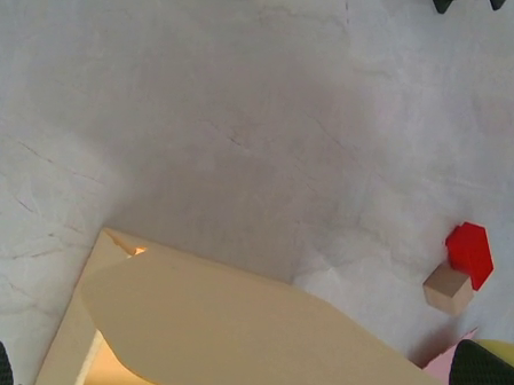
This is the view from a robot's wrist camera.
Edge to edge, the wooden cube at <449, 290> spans 41 millimetres.
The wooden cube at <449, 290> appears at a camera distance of 404 millimetres.
